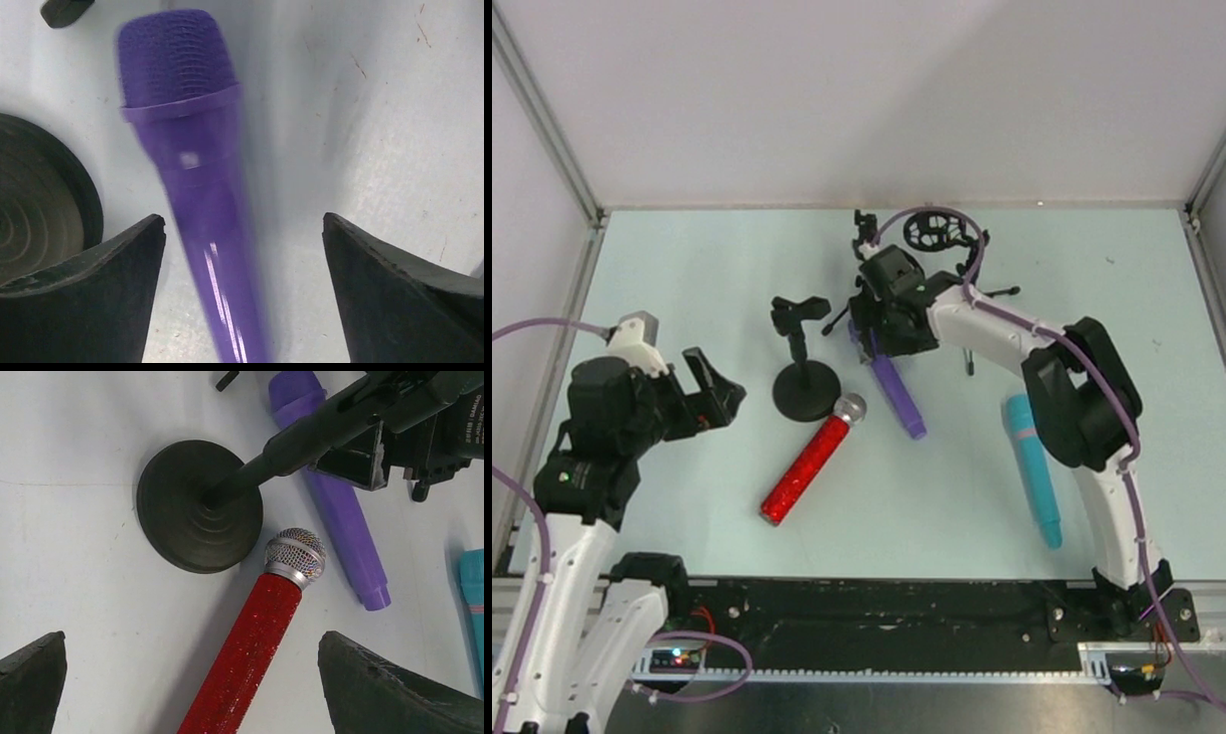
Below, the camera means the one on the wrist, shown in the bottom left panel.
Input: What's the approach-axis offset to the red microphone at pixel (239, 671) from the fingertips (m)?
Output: 0.076 m
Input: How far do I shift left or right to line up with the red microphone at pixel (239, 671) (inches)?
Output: Right by 1.3 in
